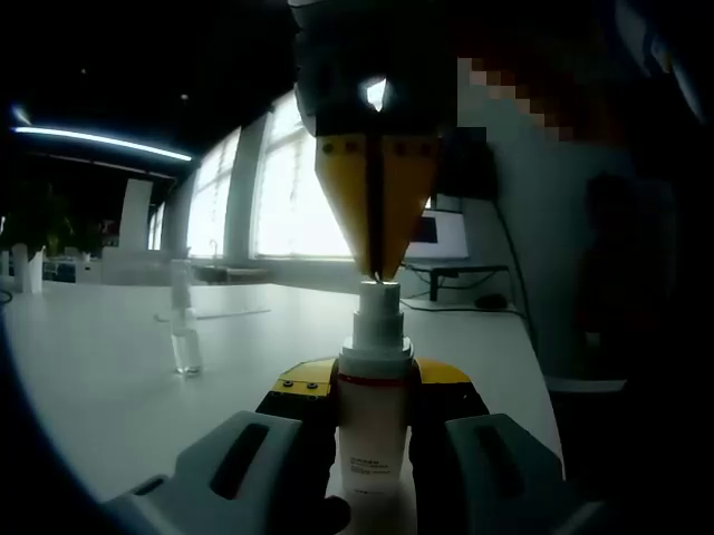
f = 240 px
What depth does the camera see the surface at <478, 204> at?
Answer:
3.4 ft.
How far is the surface at <378, 407> away from the surface at <202, 221>?
Answer:
12.7 ft.
ok so the surface at <193, 161> and the surface at <192, 313>, which one is further away from the camera in this shot
Answer:
The surface at <193, 161>.
what depth is the surface at <230, 246> at
Answer:
7.8 ft.
From the camera's viewpoint, is the surface at <378, 407> closer in than the surface at <276, 98>? Yes or no?
Answer:
Yes.
distance the surface at <193, 161> and the surface at <478, 204>
Answer:
15.5 ft.
Distance between the surface at <276, 98> and the surface at <230, 246> please
Answer:
6.2 ft.
Depth reading at the surface at <202, 221>?
Answer:
9.8 ft.
